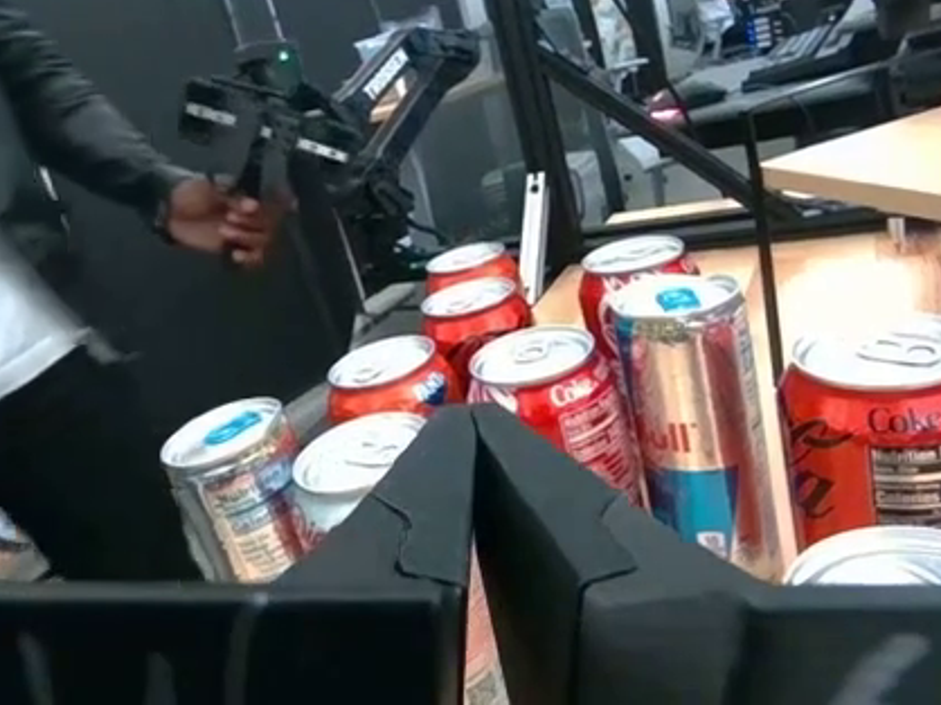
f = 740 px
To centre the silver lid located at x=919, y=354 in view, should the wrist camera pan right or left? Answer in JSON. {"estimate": "right"}
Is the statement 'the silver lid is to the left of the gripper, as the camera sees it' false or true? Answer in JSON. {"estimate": "false"}
